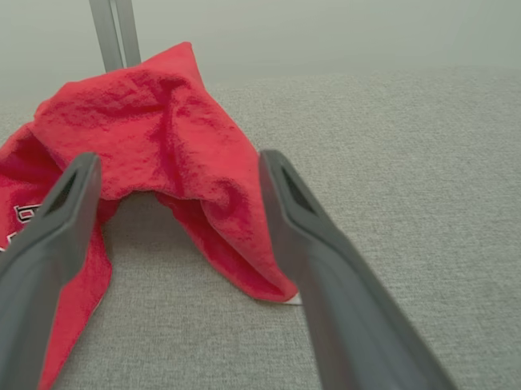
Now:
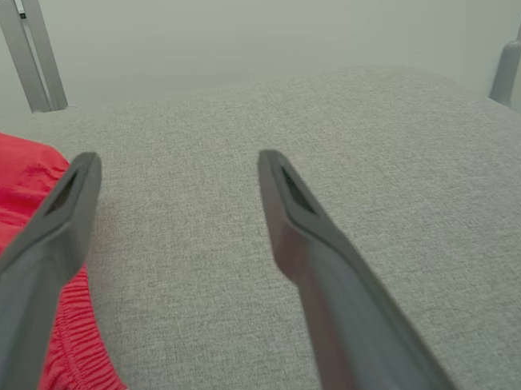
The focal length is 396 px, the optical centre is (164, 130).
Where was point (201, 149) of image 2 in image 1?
[303, 138]
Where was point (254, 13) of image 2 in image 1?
[347, 2]
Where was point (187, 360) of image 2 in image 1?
[308, 345]
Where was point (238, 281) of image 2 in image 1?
hidden
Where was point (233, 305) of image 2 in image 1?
hidden
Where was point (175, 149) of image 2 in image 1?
[276, 136]
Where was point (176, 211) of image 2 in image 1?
hidden
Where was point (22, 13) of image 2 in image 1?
out of view
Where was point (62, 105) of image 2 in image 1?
hidden
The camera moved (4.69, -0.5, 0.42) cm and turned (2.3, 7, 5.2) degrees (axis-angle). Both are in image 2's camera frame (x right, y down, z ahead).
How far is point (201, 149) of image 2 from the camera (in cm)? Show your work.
Match in image 1: (303, 138)
Lens distortion: small
Without the rotation = (303, 138) rotated by (-2.3, -7, -5.2) degrees = (252, 143)
Parallax in x = 252 - 201 = 51 px
Pixels from centre = 252 - 164 = 88 px
Depth = (focal length * move right - pixels from centre * move ahead) / parallax = (396 * 4.69 - 88 * 0.42) / 51 = (1857.24 - 36.96) / 51 = 1820.28 / 51 = 35.7 cm
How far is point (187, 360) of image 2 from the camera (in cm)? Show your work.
Match in image 1: (308, 345)
Lens distortion: small
Without the rotation = (308, 345) rotated by (-2.3, -7, -5.2) degrees = (277, 345)
Parallax in x = 277 - 187 = 90 px
Pixels from centre = 277 - 164 = 113 px
Depth = (focal length * move right - pixels from centre * move ahead) / parallax = (396 * 4.69 - 113 * 0.42) / 90 = (1857.24 - 47.46) / 90 = 1809.78 / 90 = 20.1 cm
